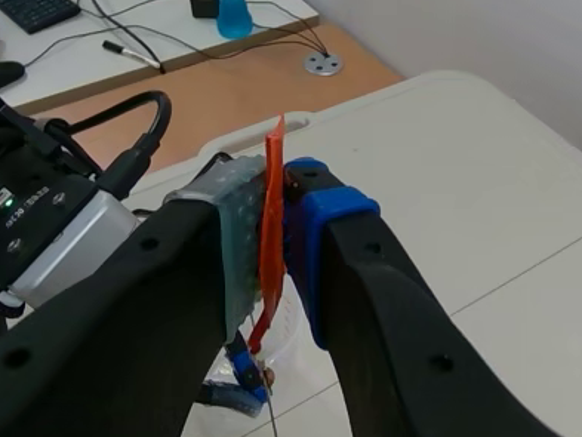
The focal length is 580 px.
How far are the surface at x=191, y=40 and the surface at x=526, y=319 from each other?
1. 161 cm 2. 86 cm
-> 2
What's the depth to the surface at x=108, y=182?
1. 43 cm 2. 20 cm 3. 10 cm
-> 2
Now find how far the surface at x=30, y=286 is from the surface at x=108, y=182.
1. 2 cm 2. 9 cm 3. 4 cm 4. 1 cm
-> 3
